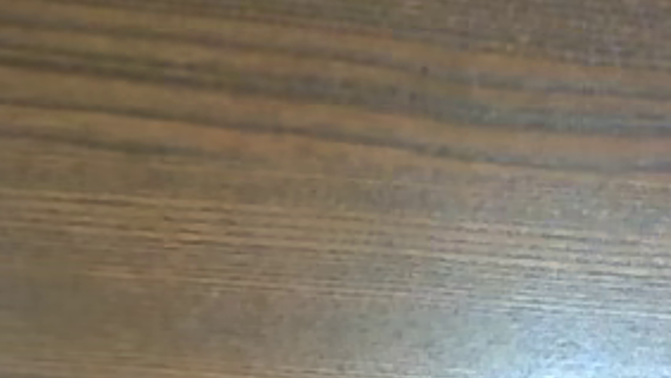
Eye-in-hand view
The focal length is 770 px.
The estimated depth of the spot at pixel (331, 134) from the camera is 21.0 centimeters.
The spot at pixel (396, 29) is at a depth of 20.8 centimeters.
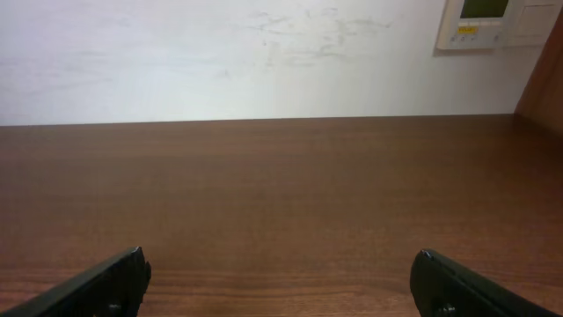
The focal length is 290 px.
The estimated depth of the spot at pixel (281, 19) from the camera is 52.7 centimeters.
The spot at pixel (233, 45) is at a depth of 54.6 centimeters.
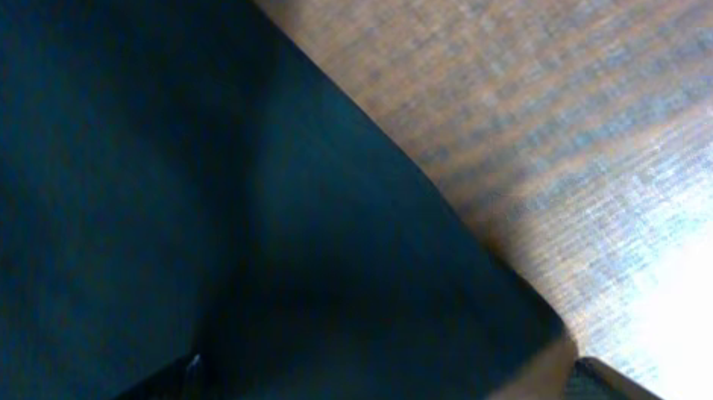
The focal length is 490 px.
The estimated depth of the spot at pixel (565, 121) from the camera is 9.2 centimeters.
The spot at pixel (304, 349) is at a depth of 10.6 centimeters.
